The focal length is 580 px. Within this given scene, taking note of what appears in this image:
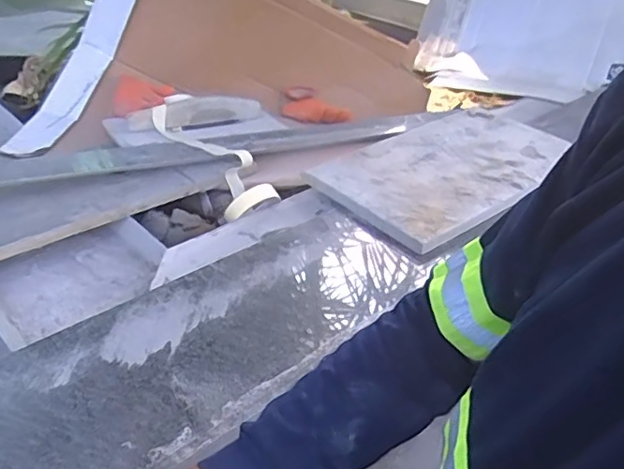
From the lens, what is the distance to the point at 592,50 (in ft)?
4.094

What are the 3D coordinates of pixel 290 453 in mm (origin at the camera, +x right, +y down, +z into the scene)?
(-15, 154, 406)

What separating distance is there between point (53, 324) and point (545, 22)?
1.205 m

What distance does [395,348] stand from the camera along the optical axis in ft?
1.461

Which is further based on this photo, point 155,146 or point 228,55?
point 228,55

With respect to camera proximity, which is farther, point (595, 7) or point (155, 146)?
point (595, 7)

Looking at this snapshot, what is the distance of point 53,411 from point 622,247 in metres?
0.503

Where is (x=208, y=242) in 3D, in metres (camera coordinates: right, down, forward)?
(-0.143, 0.011, 0.796)

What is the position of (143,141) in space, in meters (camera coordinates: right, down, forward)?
(-0.281, -0.156, 0.961)

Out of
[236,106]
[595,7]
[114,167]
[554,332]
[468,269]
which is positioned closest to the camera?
[554,332]

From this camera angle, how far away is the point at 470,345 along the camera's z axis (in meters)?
0.410

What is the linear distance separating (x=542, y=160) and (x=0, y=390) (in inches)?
31.00

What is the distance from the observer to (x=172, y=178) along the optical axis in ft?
2.949

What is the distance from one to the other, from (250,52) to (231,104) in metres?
0.430

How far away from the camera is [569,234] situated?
282 mm

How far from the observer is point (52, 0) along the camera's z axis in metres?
2.005

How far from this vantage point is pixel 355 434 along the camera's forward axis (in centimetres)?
42.1

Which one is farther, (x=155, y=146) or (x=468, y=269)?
(x=155, y=146)

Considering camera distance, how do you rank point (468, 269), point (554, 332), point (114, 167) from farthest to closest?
point (114, 167)
point (468, 269)
point (554, 332)

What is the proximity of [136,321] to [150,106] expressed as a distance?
50.8 cm

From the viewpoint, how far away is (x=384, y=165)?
2.924 ft

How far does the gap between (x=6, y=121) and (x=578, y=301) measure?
3.759 feet

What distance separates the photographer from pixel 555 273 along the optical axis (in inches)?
11.26
